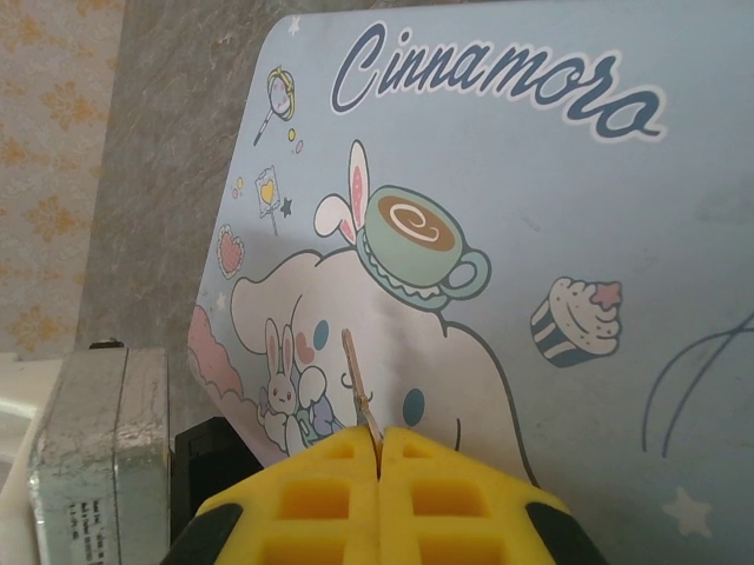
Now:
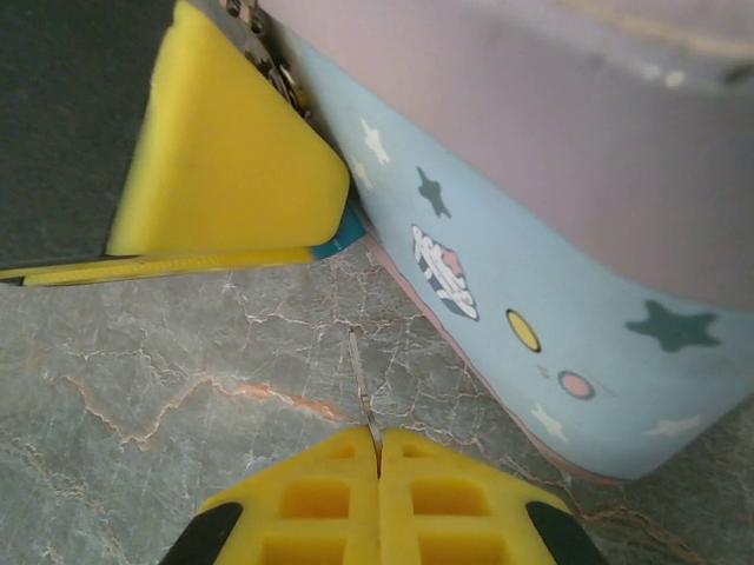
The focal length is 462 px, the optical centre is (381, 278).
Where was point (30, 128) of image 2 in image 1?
out of view
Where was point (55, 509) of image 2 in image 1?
out of view
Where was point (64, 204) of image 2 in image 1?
out of view
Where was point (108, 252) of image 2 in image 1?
out of view
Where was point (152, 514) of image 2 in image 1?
out of view
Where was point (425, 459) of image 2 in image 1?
on the gripper
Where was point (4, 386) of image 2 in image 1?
out of view
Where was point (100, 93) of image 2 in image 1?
out of view
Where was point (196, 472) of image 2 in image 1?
out of view
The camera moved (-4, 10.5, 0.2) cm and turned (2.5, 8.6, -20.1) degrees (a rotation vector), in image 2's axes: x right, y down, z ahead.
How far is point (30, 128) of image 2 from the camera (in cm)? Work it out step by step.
In image 1: out of view, so can't triangulate
Estimated depth ≈ 5.7 cm
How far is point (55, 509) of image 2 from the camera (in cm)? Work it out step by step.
In image 1: out of view, so can't triangulate
Estimated depth ≈ 22.2 cm
